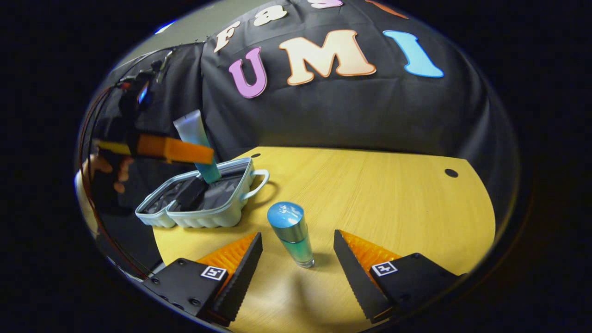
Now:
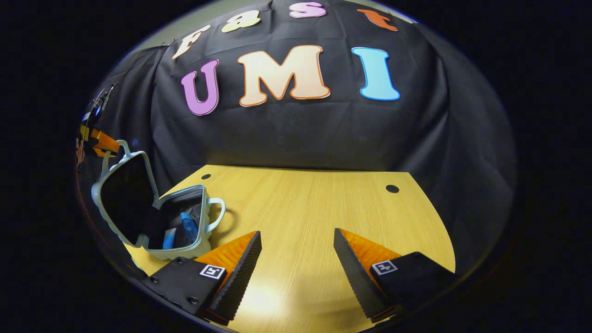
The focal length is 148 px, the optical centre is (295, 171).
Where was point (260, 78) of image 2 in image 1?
[304, 60]
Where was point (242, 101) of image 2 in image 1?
[290, 81]
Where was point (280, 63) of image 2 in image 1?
[320, 45]
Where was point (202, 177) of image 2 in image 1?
[252, 156]
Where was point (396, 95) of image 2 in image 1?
[439, 73]
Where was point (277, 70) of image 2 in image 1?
[319, 52]
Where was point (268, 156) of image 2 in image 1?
[319, 135]
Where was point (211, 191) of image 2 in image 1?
[257, 167]
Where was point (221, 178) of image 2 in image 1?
[270, 156]
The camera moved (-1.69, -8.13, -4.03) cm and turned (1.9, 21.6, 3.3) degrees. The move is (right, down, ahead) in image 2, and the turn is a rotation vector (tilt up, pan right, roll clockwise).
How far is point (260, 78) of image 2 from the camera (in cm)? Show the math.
Match in image 1: (304, 60)
Lens distortion: too large to triangulate
Depth by eye ≈ 49.0 cm
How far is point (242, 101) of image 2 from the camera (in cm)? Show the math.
Match in image 1: (290, 81)
Lens distortion: too large to triangulate
Depth by eye ≈ 54.9 cm
